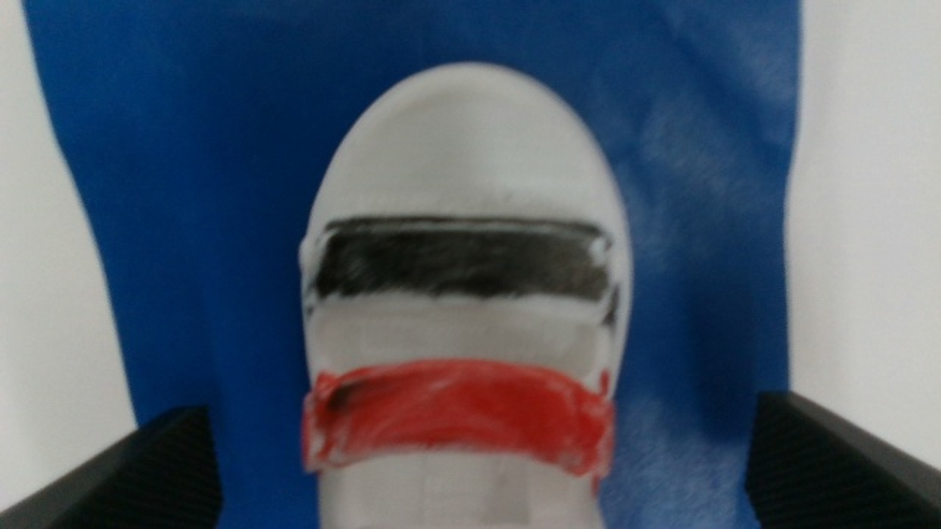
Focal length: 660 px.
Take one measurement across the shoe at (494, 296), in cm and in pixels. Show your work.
Physical span ~ 5.8 cm
Opposite edges: (302, 296), (630, 296)
Span in pixels = 630 - 302 = 328 px
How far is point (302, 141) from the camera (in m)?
0.12
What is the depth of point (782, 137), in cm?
12.0
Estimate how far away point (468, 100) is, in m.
0.11
